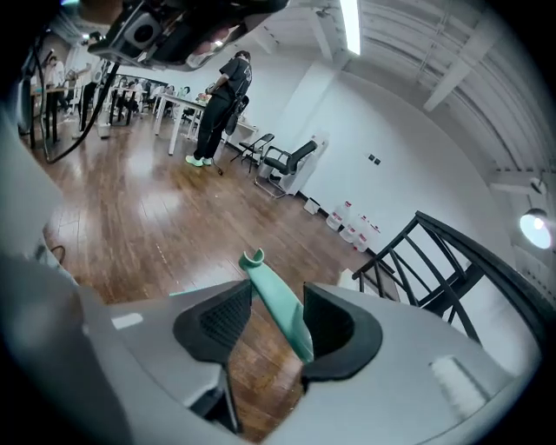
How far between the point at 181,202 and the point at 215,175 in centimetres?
78.1

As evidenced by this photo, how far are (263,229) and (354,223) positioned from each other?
1.567 meters

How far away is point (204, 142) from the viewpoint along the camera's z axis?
1.410m

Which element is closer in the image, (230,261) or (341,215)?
(230,261)

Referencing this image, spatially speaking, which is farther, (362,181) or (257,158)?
(257,158)

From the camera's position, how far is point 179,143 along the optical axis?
183.0cm

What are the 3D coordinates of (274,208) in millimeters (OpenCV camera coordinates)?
(-73, -130, 1672)

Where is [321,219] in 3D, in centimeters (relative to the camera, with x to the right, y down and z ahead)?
(72.9, 2.1, 221.6)

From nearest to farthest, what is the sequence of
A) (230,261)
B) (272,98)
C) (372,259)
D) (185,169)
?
(230,261) < (372,259) < (185,169) < (272,98)

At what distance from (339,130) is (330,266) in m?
2.083

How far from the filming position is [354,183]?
1.975m

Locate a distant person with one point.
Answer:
(221, 96)

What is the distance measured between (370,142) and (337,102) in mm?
886

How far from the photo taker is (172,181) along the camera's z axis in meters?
1.067

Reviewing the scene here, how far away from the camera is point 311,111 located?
1934 millimetres

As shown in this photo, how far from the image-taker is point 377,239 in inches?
77.61

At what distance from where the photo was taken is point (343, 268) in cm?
137.3

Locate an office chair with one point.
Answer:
(287, 161)

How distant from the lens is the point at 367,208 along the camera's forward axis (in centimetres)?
195.3

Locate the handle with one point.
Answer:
(280, 307)
